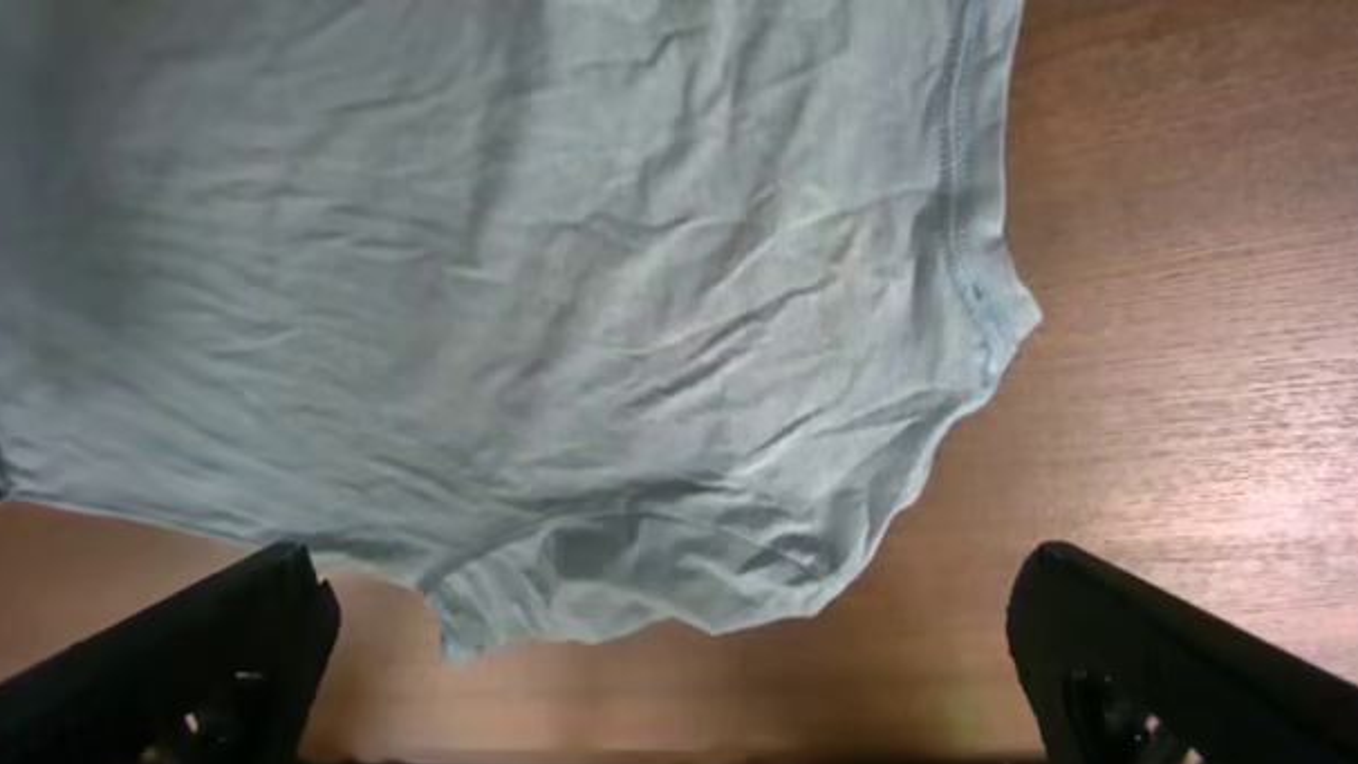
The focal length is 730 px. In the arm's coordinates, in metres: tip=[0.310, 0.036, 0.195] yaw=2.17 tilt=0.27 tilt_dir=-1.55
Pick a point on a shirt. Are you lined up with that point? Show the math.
Shirt: pixel (518, 267)
Where the gripper would land: (791, 348)
Error right in the picture ≈ -0.114 m
Error up in the picture ≈ 0.028 m
Picture right, in the arm's axes = (cos(yaw), sin(yaw)) = (cos(2.17), sin(2.17)) = (-0.564, 0.826)
Picture up, in the arm's axes = (-sin(yaw), cos(yaw)) = (-0.826, -0.564)
Move = error right × picture right + error up × picture up = -0.114 × (-0.564, 0.826) + 0.028 × (-0.826, -0.564) = (0.041, -0.110) m
Target = tip + move = (0.310, 0.036) + (0.041, -0.110) = (0.351, -0.074) m
Distance to move = √(0.041² + (-0.110)²) = 0.117 m
Lined up (within 0.02 m)? 0.117 ≥ 0.02, so no
